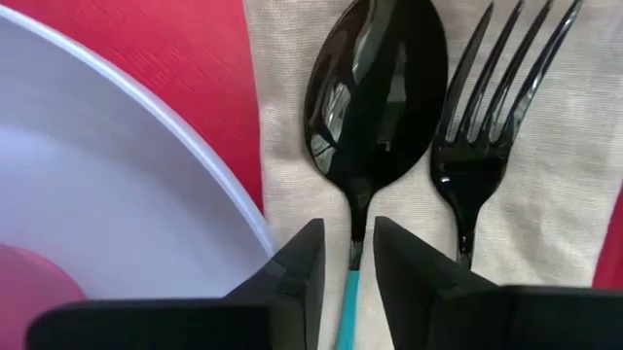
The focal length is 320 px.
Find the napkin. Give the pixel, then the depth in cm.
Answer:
(545, 224), 10.4 cm

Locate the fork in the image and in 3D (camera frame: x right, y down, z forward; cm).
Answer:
(487, 116), at (5.3, -1.8, 9.7)

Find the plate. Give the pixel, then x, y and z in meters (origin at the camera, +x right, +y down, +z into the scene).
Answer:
[116, 194], at (-0.081, 0.008, 0.126)

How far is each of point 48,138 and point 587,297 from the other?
0.16 metres

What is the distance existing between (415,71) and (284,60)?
39 millimetres

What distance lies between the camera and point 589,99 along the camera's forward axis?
0.296 feet

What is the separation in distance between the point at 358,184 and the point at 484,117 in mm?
44

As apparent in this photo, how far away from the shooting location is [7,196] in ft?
0.43

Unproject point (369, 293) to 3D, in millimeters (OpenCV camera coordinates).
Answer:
(21, 48, 127)

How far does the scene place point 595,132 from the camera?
93 mm

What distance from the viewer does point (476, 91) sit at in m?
0.10

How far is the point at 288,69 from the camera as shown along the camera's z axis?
9.8 centimetres

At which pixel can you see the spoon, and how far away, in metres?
[375,107], 0.097 metres

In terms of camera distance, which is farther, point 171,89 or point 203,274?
point 203,274

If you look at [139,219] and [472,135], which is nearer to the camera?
[472,135]

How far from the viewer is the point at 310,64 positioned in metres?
0.10

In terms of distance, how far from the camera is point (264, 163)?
11.1cm

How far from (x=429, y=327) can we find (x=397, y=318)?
0.02 m

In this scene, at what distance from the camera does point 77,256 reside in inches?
5.46

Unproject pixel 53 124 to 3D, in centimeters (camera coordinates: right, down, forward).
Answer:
(-9.8, -1.9, 11.6)
